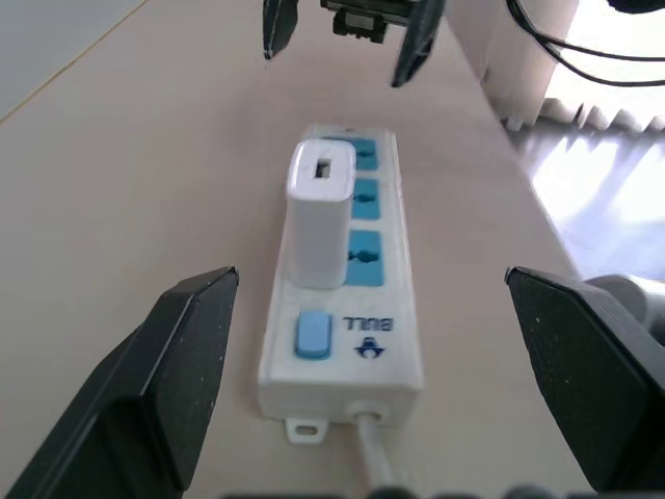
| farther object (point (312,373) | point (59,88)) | point (59,88) |
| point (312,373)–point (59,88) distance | 33.1 centimeters |
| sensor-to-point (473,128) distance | 32.8 centimeters |
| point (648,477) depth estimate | 6.2 centimeters |
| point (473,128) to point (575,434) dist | 29.4 centimeters |
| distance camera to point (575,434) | 7.4 centimeters |
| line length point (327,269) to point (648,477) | 11.1 centimeters |
